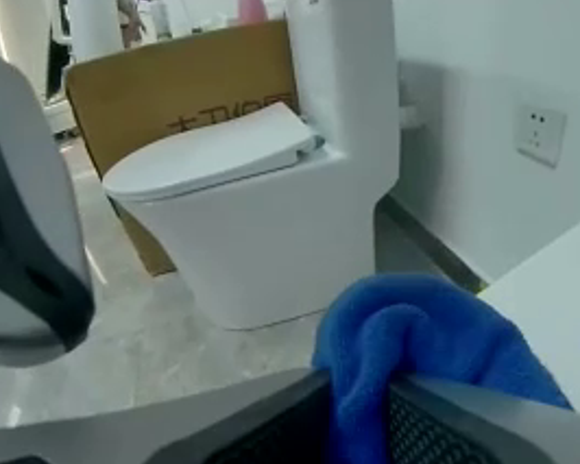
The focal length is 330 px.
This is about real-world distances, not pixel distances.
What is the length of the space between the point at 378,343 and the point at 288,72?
2.868 feet

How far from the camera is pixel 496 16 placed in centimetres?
39.2

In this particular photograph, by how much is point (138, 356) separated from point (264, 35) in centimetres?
87.5

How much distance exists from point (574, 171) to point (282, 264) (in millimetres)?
566

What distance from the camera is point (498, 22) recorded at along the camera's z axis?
0.391 meters

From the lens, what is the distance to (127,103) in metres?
0.815

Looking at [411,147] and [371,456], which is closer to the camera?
[371,456]

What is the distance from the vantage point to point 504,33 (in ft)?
1.274

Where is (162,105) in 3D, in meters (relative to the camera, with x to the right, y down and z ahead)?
(-0.343, -0.324, 0.836)

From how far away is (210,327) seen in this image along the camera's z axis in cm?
86.2

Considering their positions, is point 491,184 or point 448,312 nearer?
point 448,312

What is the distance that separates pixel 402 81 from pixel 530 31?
42.1 centimetres

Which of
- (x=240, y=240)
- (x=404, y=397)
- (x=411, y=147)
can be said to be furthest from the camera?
(x=411, y=147)

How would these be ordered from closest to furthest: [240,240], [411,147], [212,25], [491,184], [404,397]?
1. [404,397]
2. [491,184]
3. [240,240]
4. [411,147]
5. [212,25]

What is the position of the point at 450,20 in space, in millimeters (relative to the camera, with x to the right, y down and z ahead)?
(285, -402, 501)

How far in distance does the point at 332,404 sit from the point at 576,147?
46.6 centimetres

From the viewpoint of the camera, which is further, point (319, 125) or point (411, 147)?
point (411, 147)

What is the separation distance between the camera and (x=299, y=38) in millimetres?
657

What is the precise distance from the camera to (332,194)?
0.627 m

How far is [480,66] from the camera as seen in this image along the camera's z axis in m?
0.467

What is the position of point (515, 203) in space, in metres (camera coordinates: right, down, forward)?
(0.387, -0.047, 0.483)

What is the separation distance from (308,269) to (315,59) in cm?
43.7

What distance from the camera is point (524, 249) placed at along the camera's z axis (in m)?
0.492
